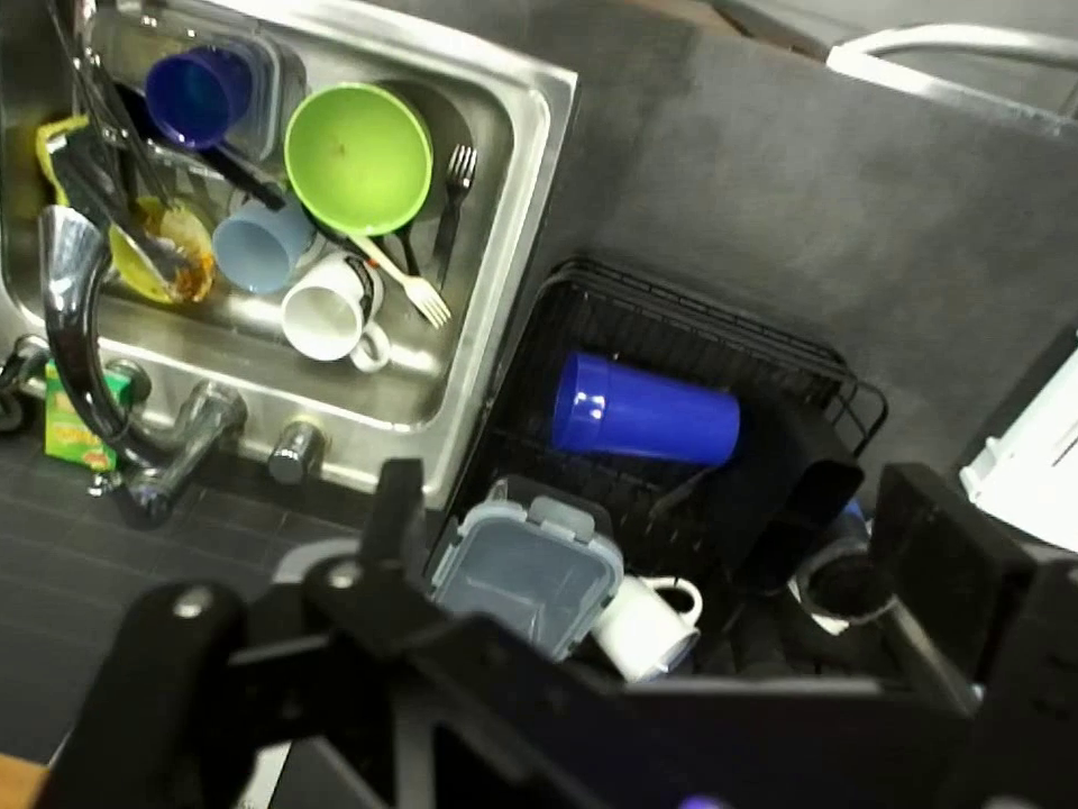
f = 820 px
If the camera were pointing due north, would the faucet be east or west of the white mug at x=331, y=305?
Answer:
West.
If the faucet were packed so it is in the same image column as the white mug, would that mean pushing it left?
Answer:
No.
